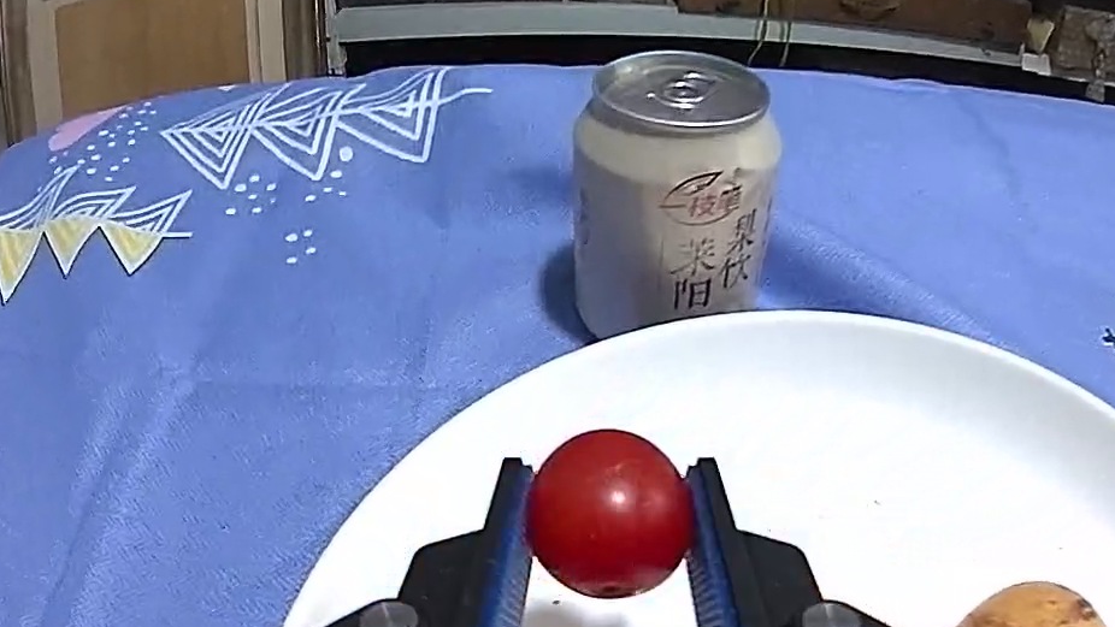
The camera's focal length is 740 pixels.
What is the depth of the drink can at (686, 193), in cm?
22.2
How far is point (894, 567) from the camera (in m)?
0.183
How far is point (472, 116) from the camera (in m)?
0.346
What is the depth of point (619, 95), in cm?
21.2
